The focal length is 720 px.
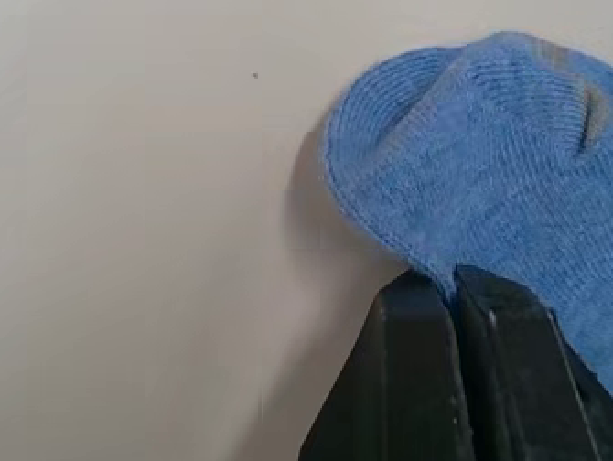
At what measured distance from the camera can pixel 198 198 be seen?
11.3 cm

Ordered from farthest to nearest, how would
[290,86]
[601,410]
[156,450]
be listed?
1. [290,86]
2. [156,450]
3. [601,410]

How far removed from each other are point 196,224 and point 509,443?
0.207 feet

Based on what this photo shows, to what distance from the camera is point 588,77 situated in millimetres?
126

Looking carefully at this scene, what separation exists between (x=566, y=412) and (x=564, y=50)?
0.279ft

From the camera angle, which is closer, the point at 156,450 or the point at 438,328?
the point at 438,328

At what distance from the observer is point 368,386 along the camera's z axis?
0.069 m

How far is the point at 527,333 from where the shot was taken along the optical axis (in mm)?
73

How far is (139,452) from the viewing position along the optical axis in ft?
0.318

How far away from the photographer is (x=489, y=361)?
7.0 centimetres

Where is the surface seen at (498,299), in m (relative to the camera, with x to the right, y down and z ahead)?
(0.022, 0.008, 0.080)

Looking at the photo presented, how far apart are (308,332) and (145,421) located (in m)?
0.025

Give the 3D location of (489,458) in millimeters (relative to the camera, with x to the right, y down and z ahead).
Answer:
(16, 20, 63)

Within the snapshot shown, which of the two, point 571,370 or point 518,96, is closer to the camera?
point 571,370

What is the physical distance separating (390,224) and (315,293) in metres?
0.016

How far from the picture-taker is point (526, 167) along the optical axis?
0.110m

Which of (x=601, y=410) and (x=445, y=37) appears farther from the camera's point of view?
(x=445, y=37)

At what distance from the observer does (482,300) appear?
80 mm

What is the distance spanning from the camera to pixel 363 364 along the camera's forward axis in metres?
0.073

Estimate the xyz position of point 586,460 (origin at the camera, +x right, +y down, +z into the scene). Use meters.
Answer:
(0.023, 0.019, 0.059)

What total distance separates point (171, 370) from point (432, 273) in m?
0.038

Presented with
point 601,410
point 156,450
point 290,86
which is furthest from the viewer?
point 290,86
